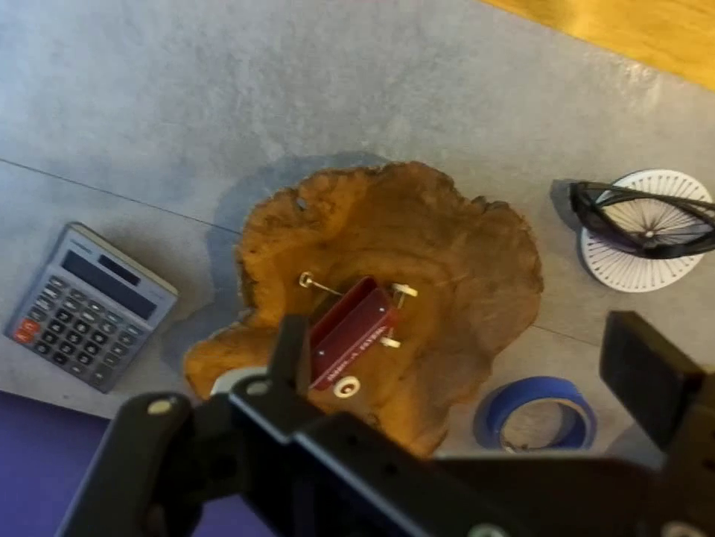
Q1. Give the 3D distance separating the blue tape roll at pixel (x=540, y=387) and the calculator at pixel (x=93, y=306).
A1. The blue tape roll at pixel (x=540, y=387) and the calculator at pixel (x=93, y=306) sit about 39.9 centimetres from each other.

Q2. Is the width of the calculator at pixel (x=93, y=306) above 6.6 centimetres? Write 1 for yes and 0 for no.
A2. 1

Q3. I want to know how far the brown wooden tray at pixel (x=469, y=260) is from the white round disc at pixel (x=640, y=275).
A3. distance from the brown wooden tray at pixel (x=469, y=260) to the white round disc at pixel (x=640, y=275) is roughly 15.2 centimetres

